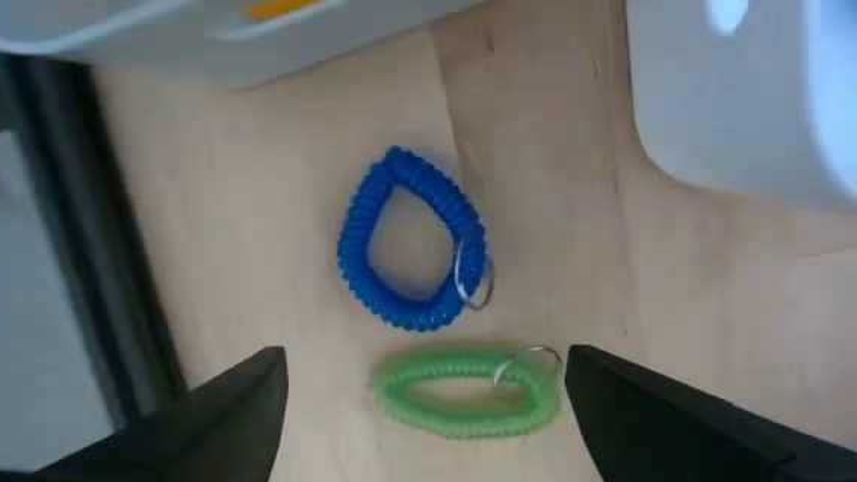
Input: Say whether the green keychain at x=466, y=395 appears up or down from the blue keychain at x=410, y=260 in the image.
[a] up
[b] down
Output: [b]
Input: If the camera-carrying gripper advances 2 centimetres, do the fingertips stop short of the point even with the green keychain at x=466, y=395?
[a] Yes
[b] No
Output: [a]
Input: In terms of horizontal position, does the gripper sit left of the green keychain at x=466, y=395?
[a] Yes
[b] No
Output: [a]
